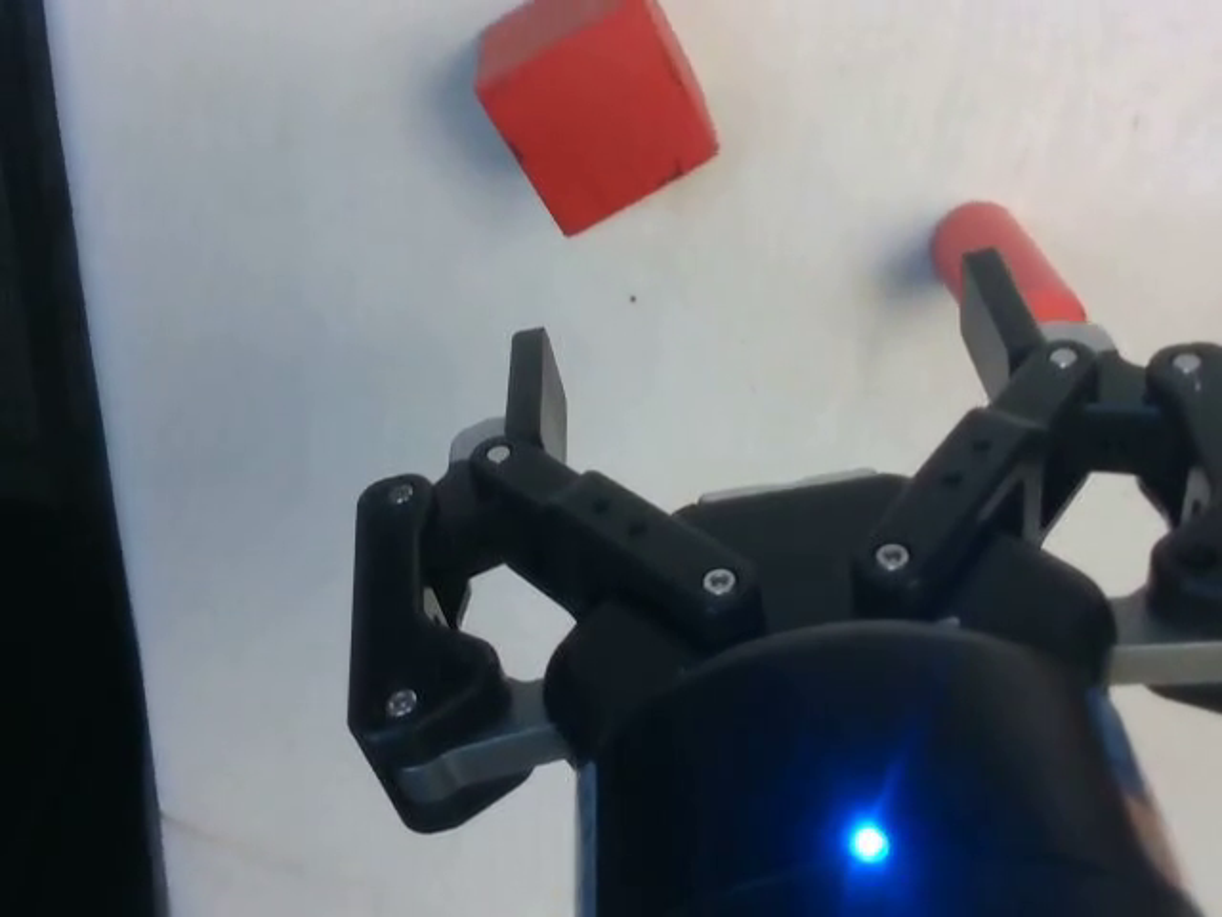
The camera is 0.35 m above the table.
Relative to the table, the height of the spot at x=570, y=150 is 0.05 m.
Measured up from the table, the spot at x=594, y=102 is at 0.05 m.
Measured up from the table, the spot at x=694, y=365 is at 0.00 m.
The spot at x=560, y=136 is 0.05 m above the table.
